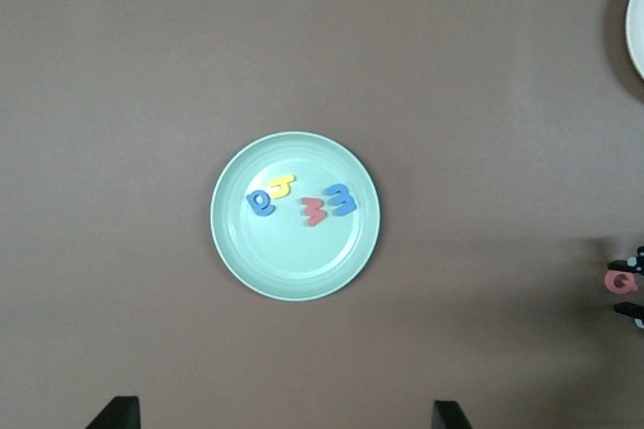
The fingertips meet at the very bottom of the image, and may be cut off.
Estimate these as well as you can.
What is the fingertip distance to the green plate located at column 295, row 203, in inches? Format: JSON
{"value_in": 17.6}
